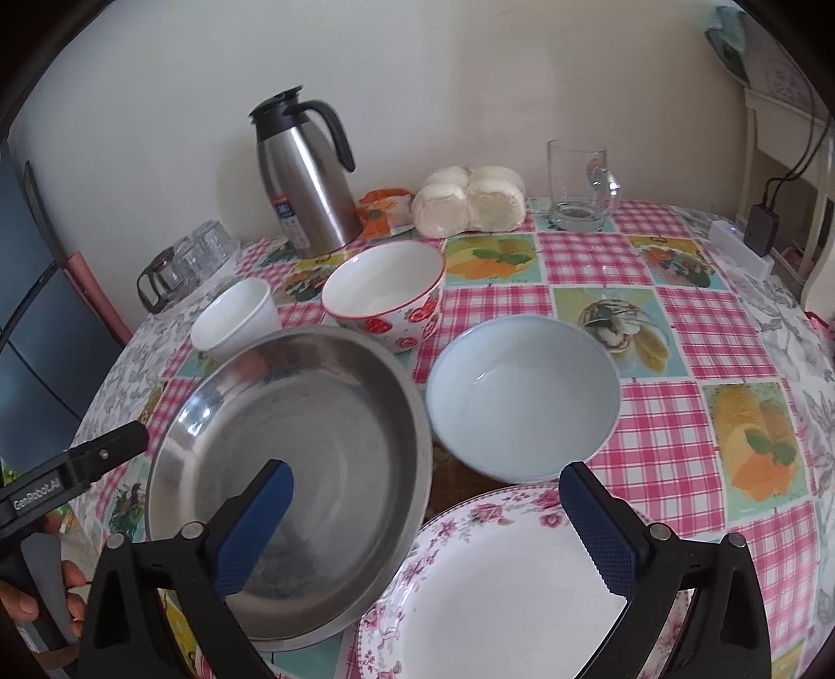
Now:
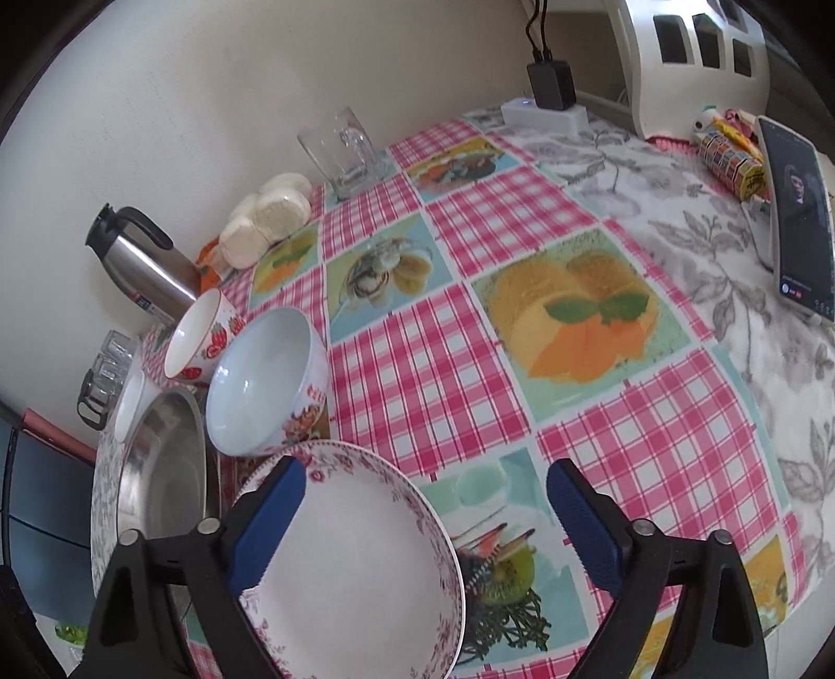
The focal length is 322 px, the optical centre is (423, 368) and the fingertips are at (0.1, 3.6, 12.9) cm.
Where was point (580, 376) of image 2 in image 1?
[755, 496]
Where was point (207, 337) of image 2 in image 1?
[421, 299]
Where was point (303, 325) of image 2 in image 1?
[595, 356]
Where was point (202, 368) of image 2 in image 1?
[394, 326]
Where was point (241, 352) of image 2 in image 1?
[494, 343]
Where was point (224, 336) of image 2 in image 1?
[434, 304]
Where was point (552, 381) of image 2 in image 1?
[742, 493]
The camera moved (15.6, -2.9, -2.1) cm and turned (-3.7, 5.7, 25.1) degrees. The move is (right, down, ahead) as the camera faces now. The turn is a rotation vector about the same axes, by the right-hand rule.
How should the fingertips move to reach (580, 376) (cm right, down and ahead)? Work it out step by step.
Same point in image 1: (755, 496)
Lens distortion: too large to triangulate
Estimated depth ~ 16.7 cm
Right of the camera ~ 8.9 cm
Down from the camera ~ 0.5 cm
Offset = (right, down, depth) - fingertips = (8.9, 0.5, 16.7) - (0.1, 3.6, 12.9) = (8.8, -3.1, 3.8) cm
Between the fingers? no
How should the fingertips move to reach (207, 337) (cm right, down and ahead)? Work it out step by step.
Same point in image 1: (421, 299)
Lens distortion: too large to triangulate
Estimated depth ~ 25.3 cm
Right of the camera ~ -20.4 cm
Down from the camera ~ -2.9 cm
Offset = (right, down, depth) - fingertips = (-20.4, -2.9, 25.3) - (0.1, 3.6, 12.9) = (-20.5, -6.5, 12.4) cm
Between the fingers? no
